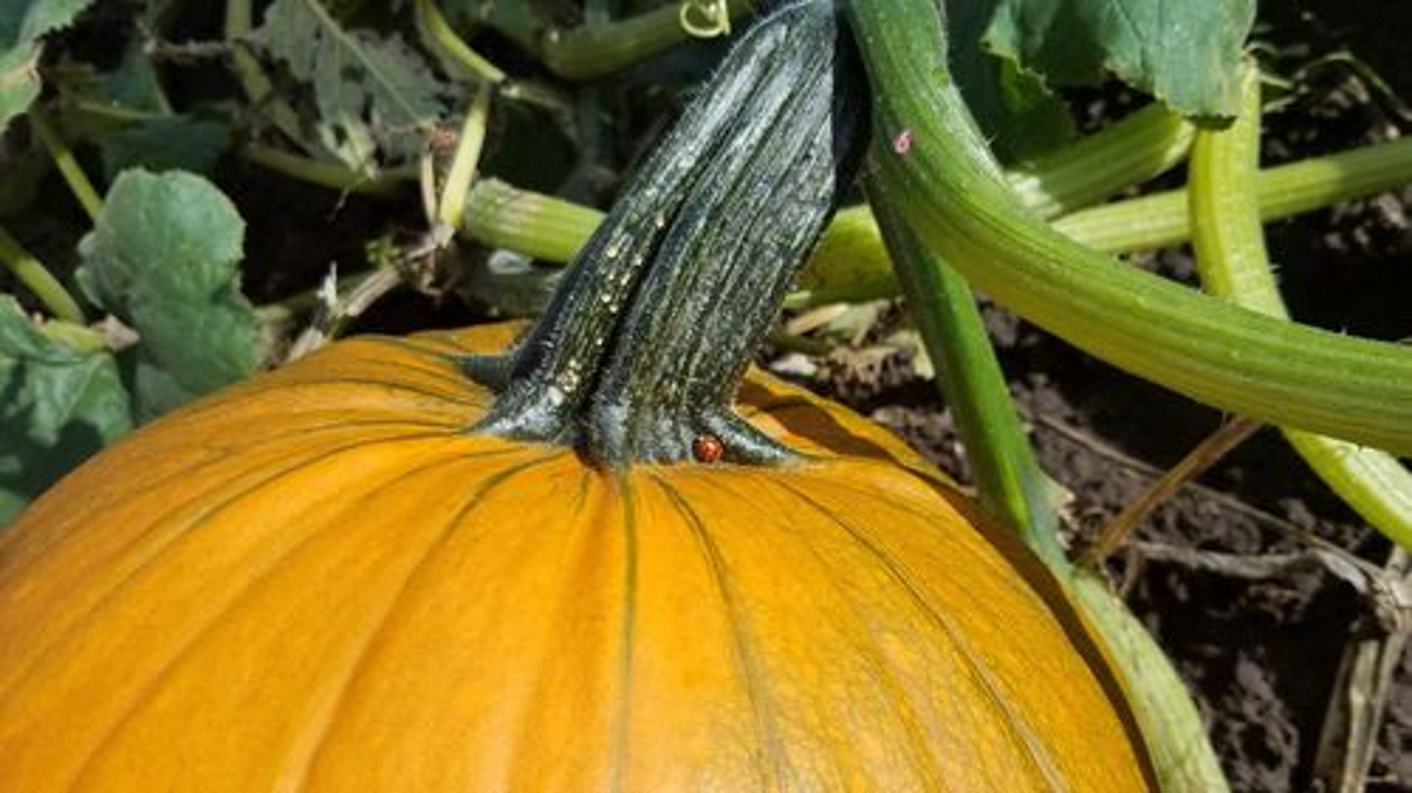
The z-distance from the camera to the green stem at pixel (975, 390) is 95.7 cm.
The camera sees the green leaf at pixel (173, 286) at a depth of 102.3 cm.
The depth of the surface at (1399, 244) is 115.7 cm.
